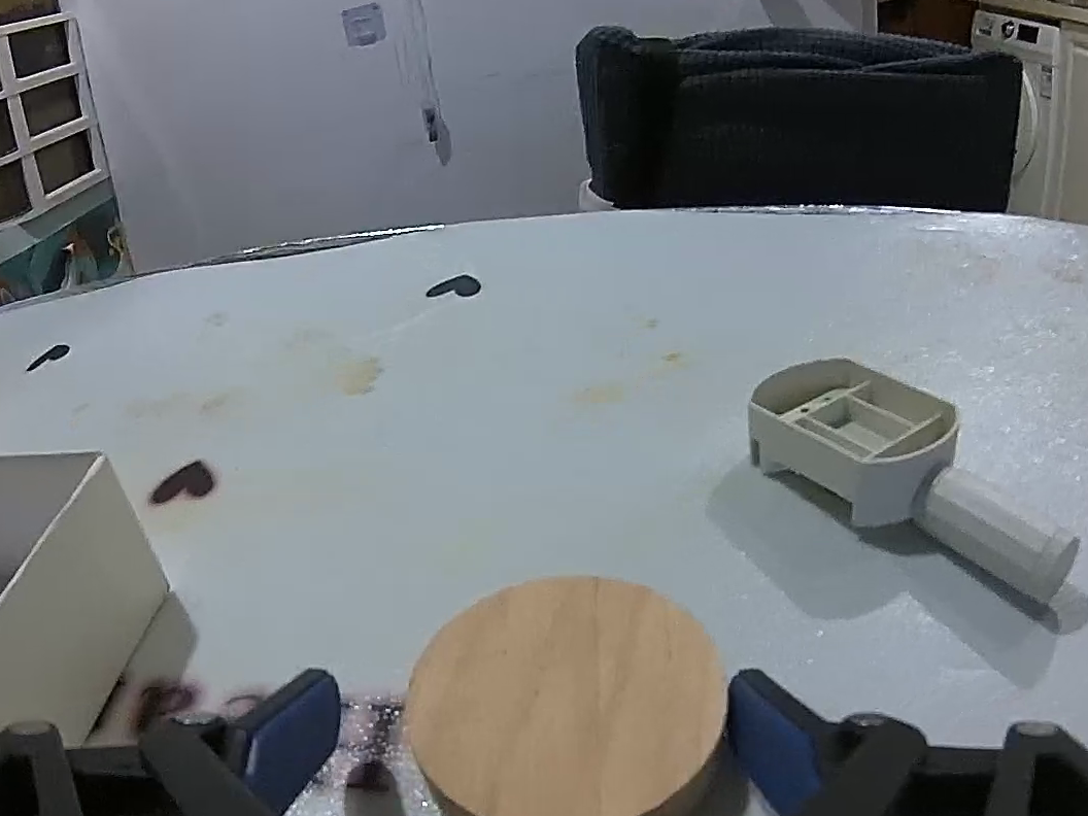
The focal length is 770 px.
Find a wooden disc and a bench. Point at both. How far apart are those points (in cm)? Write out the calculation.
Wooden disc: pixel (569, 710), depth ≈ 12.8 cm
Bench: pixel (629, 354), depth ≈ 30.0 cm
Offset in the image plane ≈ 9.6 cm
Depth offset = 30.0 − 12.8 = 17.2 cm
Straight-line distance = √(offset in the image plane² + depth offset²) = √(9.6² + 17.2²) = 19.7 cm
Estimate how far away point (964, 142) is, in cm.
51.1
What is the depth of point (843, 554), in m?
0.200
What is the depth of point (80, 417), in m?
0.324
